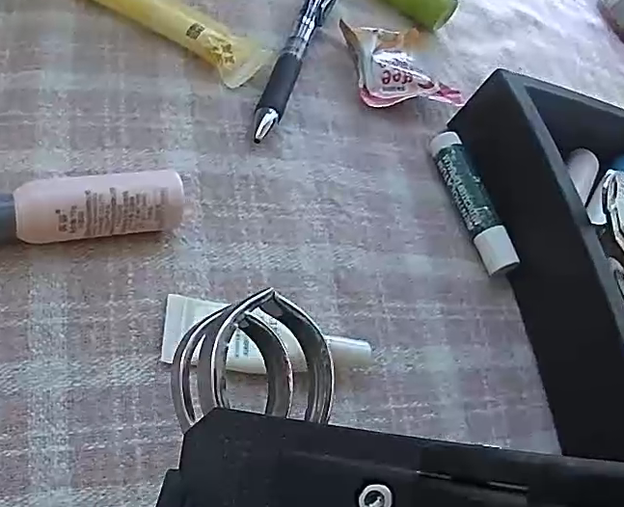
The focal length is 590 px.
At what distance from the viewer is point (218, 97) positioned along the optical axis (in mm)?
239

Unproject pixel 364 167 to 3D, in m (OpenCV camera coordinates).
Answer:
(0.023, -0.038, 0.255)

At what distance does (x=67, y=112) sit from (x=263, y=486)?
0.172m

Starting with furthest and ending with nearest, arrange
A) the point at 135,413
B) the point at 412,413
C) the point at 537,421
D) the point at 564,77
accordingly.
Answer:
1. the point at 564,77
2. the point at 537,421
3. the point at 412,413
4. the point at 135,413

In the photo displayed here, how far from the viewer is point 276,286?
0.679 feet

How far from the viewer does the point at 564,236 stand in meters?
0.233

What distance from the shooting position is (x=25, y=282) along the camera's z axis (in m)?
0.168

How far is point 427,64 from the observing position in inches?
12.53

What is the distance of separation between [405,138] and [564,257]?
9.3 cm

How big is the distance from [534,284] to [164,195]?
16.2 centimetres

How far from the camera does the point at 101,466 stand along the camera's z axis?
15.2 cm

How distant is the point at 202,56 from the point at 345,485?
21.2 centimetres

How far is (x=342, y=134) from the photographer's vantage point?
26.0cm

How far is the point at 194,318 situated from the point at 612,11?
1.890ft

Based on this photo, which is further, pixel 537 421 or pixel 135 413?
pixel 537 421

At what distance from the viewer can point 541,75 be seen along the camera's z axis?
384 millimetres

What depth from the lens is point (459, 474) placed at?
0.212 feet

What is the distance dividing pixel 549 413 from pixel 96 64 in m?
0.240

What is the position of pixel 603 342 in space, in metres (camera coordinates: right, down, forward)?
(0.118, 0.032, 0.216)

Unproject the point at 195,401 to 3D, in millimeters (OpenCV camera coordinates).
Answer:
(-28, 35, 137)

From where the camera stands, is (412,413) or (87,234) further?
(412,413)

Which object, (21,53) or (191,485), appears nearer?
(191,485)

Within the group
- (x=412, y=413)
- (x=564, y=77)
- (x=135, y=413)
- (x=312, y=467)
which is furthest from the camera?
(x=564, y=77)
